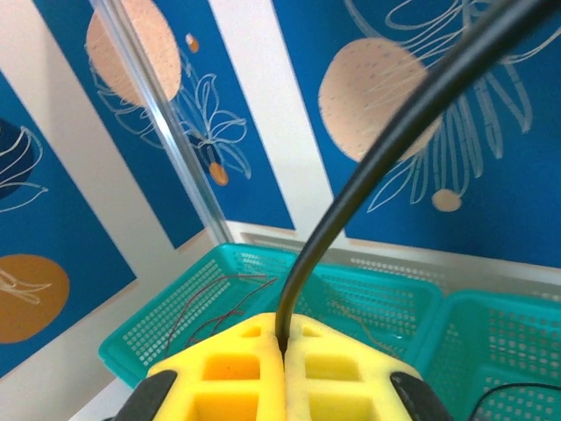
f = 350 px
Question: Estimate the camera's range to the aluminium post at x=166, y=132. A rough figure will do.
Answer: Around 79 cm

Question: What distance separates point x=489, y=335 from the camera? A rough figure will do.
Answer: Around 45 cm

Question: What's the camera depth reading for point x=289, y=244? A rough figure will do.
Answer: Around 77 cm

Question: Could you work out the distance between the aluminium post at x=166, y=132 and point x=466, y=181? A rough figure will do.
Answer: Around 63 cm

Question: Point x=186, y=238 and point x=466, y=181: which of them is farther from the lens?
Answer: Point x=186, y=238

Question: How much further from the camera does point x=91, y=274 appear to be than point x=462, y=12? A rough figure will do.
Answer: Around 38 cm

Question: Camera distance of point x=404, y=194? A rough figure will do.
Answer: Around 50 cm

